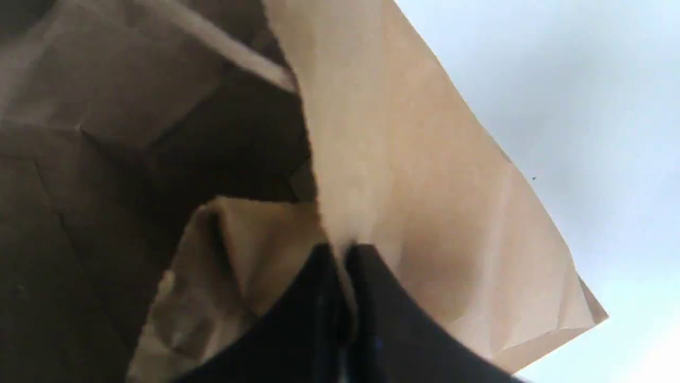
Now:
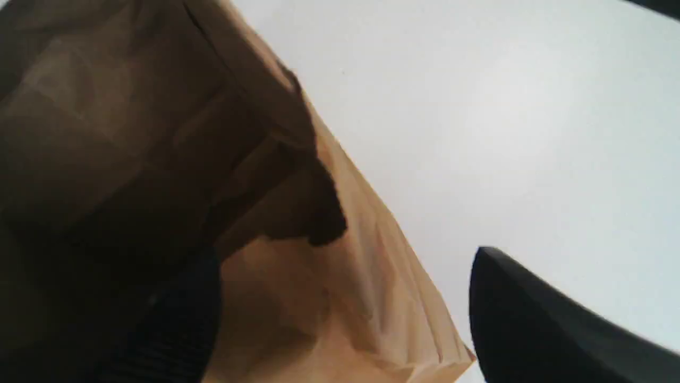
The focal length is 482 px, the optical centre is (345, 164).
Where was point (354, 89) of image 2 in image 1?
out of view
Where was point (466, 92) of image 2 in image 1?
out of view
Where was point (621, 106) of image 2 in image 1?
out of view
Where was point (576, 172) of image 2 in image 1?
out of view
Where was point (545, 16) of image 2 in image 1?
out of view
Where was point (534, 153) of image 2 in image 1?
out of view
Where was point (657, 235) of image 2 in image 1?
out of view
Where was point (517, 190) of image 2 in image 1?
out of view
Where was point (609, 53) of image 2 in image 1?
out of view
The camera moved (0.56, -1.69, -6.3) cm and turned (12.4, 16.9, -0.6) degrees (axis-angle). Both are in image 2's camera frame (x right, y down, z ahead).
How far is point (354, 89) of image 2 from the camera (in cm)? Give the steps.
Same point in image 1: out of view, so can't triangulate
Depth by eye ≈ 41.9 cm
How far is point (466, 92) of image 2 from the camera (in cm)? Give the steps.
Same point in image 1: out of view, so can't triangulate
Depth by eye ≈ 41.7 cm
